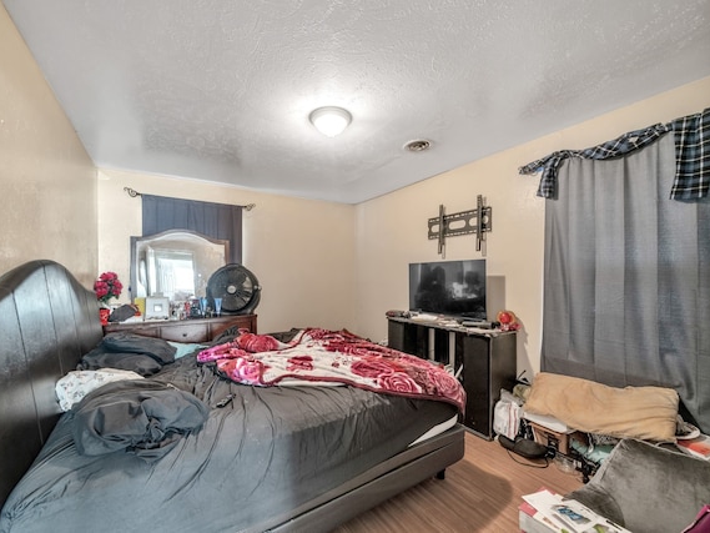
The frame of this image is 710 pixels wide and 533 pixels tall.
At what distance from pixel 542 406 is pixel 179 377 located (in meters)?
2.48

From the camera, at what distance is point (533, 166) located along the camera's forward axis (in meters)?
2.56

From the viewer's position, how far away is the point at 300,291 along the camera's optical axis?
429 centimetres

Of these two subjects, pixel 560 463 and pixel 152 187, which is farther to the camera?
pixel 152 187

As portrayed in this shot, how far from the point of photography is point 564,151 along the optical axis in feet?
7.83

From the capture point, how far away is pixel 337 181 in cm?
362

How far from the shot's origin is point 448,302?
2974 millimetres

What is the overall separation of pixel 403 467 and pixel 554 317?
65.2 inches

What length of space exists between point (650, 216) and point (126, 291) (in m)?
4.53

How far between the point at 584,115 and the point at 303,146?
2140 mm

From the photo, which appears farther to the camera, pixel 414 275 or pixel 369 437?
pixel 414 275

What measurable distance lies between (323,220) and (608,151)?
324 centimetres

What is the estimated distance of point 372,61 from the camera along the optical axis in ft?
5.34

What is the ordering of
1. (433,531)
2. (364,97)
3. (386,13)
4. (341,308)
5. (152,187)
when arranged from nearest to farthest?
(386,13) → (433,531) → (364,97) → (152,187) → (341,308)

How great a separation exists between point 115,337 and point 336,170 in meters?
2.44

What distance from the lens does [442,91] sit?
1.90 metres

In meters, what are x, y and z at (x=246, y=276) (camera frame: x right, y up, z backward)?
(-1.33, -0.12, -3.64)

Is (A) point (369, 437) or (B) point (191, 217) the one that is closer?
(A) point (369, 437)

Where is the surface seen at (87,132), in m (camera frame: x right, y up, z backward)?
(-2.12, 1.06, -2.33)

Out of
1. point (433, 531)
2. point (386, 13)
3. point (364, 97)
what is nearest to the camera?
point (386, 13)

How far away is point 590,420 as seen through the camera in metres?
1.99

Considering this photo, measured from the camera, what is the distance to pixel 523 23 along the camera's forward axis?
1406mm

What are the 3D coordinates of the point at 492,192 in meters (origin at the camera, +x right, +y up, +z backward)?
(1.30, 0.70, -2.94)
